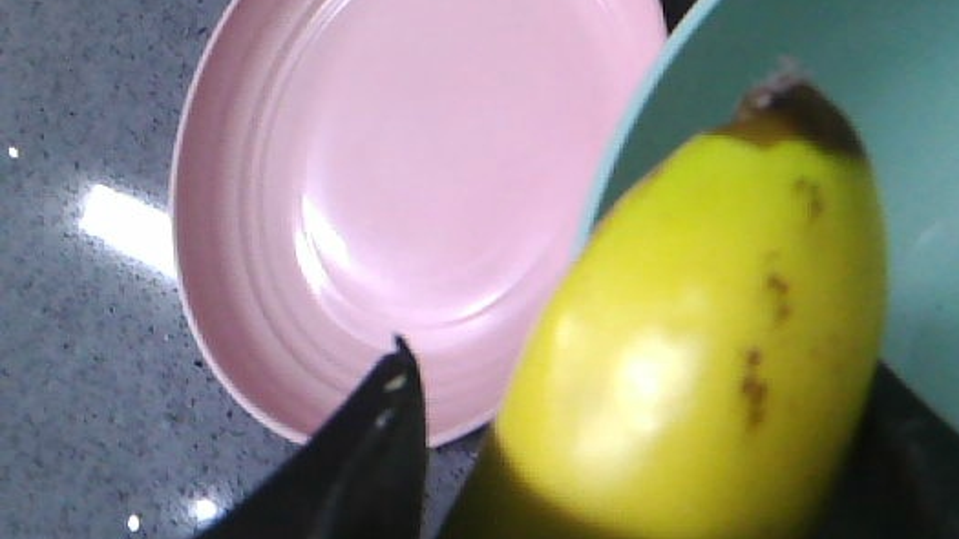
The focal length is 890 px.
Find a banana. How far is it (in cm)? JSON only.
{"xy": [663, 452], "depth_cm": 8.3}
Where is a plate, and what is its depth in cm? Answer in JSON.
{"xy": [421, 73], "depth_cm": 32.3}
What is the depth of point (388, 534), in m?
0.075
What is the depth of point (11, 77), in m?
0.454
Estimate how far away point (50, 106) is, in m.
0.432
